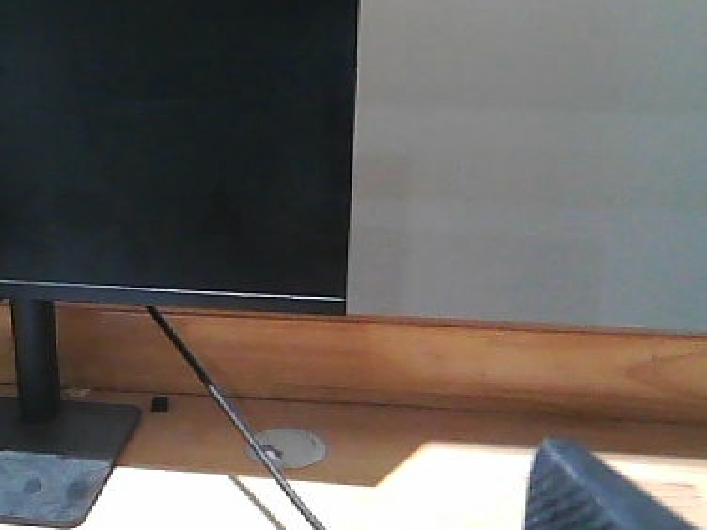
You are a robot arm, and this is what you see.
Compute the depth of the surface at 185,132 in camera coordinates. Report lengths in cm.
60.8 cm.
Which object has the greater depth, the surface at 258,59 or the surface at 424,350?
The surface at 424,350.
Compared with the surface at 410,420, is the surface at 267,126 closer to the camera? Return a boolean.
True
What's the difference between how far the surface at 420,421 is and how far the desk at pixel 405,517 is from the camera (cm)?
14.0 cm.
